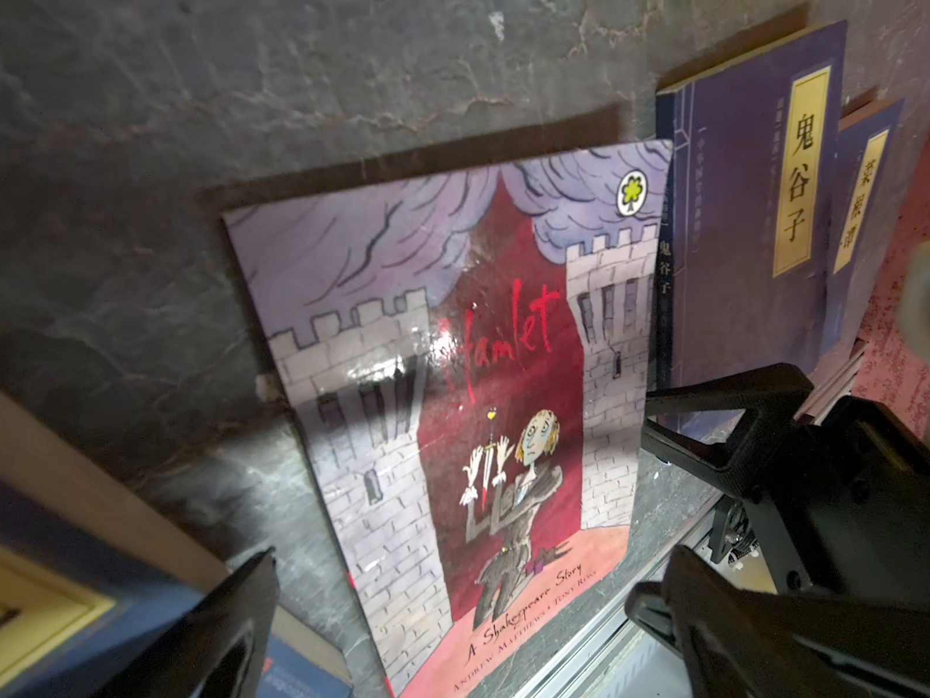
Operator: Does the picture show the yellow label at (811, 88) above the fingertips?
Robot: yes
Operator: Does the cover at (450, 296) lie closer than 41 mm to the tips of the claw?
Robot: no
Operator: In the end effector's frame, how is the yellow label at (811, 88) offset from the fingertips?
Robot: right 165 mm, up 107 mm, forward 156 mm
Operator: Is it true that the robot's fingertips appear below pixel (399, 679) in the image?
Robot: no
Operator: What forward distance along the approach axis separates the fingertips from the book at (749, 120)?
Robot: 132 mm
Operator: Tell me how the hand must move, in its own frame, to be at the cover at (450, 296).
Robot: left 5 mm, up 50 mm, forward 44 mm
